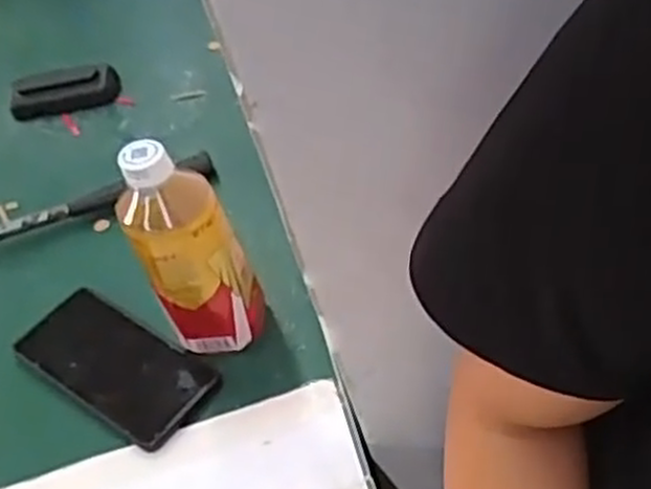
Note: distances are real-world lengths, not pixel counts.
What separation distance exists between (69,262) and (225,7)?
0.49m

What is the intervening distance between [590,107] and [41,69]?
786 mm

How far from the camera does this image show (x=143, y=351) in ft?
2.20

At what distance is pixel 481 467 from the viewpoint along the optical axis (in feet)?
1.25

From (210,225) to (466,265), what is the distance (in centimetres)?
31.4

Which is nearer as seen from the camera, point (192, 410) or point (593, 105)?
point (593, 105)

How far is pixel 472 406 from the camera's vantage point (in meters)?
0.38

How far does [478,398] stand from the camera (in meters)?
0.37

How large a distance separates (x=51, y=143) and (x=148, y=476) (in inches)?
16.56

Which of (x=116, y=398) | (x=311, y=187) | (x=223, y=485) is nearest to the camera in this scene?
(x=311, y=187)

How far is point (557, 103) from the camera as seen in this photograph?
258mm

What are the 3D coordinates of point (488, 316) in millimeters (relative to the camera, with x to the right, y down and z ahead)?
(62, 27, 293)

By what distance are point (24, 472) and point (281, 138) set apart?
39.9 cm

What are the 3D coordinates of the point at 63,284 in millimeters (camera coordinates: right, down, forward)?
(-223, 38, 746)

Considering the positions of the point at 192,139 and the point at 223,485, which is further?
the point at 192,139

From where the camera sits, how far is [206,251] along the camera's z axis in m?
0.58

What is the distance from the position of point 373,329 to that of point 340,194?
0.12 metres

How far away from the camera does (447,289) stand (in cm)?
29.9

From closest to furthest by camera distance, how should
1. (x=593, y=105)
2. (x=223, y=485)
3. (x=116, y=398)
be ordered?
(x=593, y=105), (x=223, y=485), (x=116, y=398)

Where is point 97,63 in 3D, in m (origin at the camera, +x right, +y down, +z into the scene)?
(-0.234, -0.189, 0.922)

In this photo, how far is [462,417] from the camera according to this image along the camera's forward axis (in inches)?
15.10

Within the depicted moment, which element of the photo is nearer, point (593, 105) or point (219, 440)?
point (593, 105)

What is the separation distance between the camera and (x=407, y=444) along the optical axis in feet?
1.95
